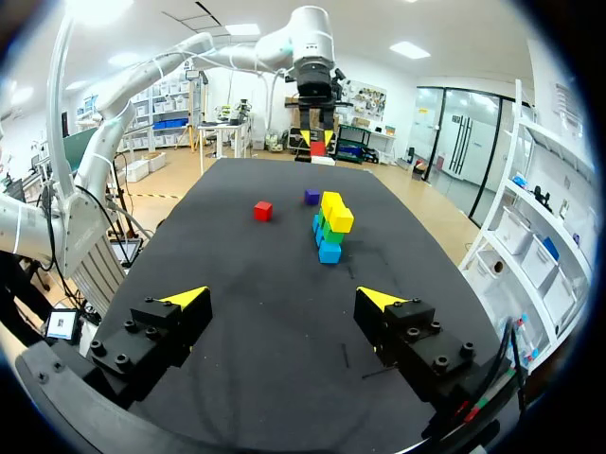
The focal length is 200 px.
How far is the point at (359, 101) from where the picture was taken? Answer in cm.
~367.8cm
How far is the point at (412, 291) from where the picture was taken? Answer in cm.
~29.0cm
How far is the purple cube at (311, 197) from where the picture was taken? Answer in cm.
~51.1cm
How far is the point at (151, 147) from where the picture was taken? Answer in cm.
~330.7cm
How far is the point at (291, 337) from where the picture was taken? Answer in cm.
~21.9cm
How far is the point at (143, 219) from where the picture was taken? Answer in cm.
~159.6cm
